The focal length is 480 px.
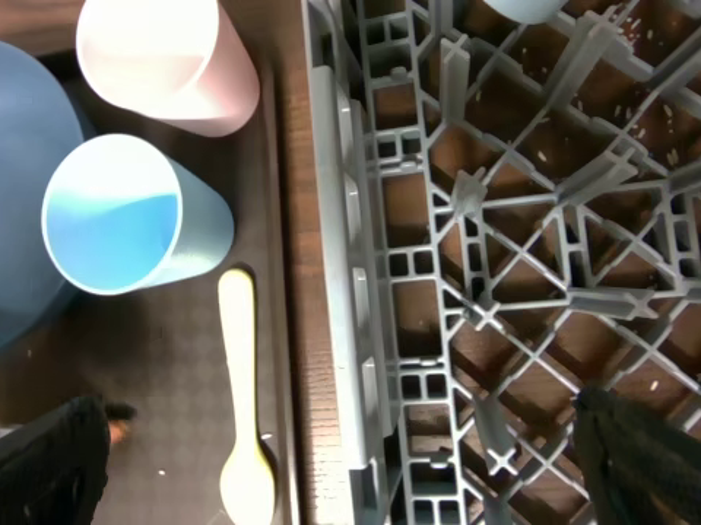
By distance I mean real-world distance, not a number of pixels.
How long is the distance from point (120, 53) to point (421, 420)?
257mm

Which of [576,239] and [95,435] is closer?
[95,435]

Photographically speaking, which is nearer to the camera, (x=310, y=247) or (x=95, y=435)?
(x=95, y=435)

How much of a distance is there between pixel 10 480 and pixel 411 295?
22.4cm

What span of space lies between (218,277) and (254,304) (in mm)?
30

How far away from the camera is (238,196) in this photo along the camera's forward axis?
11.55 inches

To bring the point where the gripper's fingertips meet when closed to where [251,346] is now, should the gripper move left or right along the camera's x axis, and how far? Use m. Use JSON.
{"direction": "left", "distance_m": 0.056}

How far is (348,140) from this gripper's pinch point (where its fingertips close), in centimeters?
14.2

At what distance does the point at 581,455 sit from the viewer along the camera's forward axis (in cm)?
9.5

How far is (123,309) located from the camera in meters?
0.31

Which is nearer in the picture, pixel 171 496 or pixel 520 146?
pixel 520 146

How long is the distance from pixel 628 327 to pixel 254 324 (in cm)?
20.7

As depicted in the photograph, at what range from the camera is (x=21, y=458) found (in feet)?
0.22

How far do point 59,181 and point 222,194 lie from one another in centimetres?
9.4

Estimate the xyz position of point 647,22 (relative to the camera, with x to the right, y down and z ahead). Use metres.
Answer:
(0.157, -0.127, 0.255)

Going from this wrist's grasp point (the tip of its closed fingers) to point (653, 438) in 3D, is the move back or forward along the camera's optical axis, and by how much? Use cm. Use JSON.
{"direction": "back", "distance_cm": 2.0}

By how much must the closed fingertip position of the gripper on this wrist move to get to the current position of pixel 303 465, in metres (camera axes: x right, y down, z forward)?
(-0.024, 0.087, 0.187)

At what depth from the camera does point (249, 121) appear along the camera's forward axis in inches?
11.53

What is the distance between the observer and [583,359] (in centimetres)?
25.8

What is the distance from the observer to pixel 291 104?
0.29m

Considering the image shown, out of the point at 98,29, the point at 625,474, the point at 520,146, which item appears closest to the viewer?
the point at 625,474

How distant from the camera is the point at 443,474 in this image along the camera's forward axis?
0.857 ft

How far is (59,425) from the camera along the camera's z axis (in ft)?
0.25

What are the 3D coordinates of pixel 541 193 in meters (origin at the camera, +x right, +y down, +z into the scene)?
(0.102, -0.037, 0.257)

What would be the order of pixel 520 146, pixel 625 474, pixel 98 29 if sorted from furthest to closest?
pixel 520 146, pixel 98 29, pixel 625 474

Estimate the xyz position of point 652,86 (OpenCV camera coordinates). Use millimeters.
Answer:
(156, -91, 250)

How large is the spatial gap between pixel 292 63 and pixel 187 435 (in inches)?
9.59
